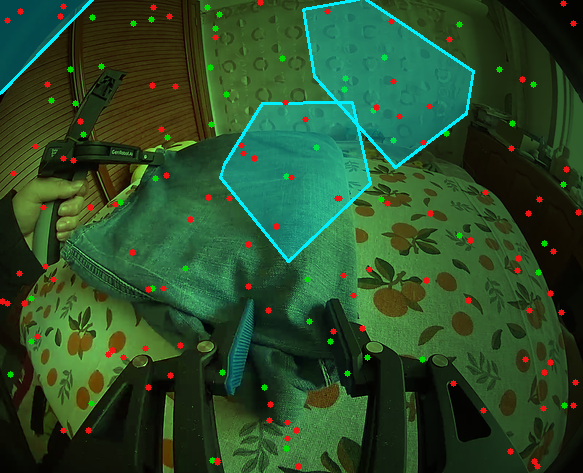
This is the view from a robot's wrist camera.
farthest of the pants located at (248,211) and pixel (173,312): the pants located at (248,211)
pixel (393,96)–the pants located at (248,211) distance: 75.7 in
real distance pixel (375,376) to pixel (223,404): 3.4 in
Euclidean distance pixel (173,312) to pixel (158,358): 1.6 in
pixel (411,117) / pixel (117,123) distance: 77.4 in
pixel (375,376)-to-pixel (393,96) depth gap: 52.2 in
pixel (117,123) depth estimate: 22.2 in
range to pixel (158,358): 4.6 in
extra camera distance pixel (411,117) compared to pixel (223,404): 52.9 in
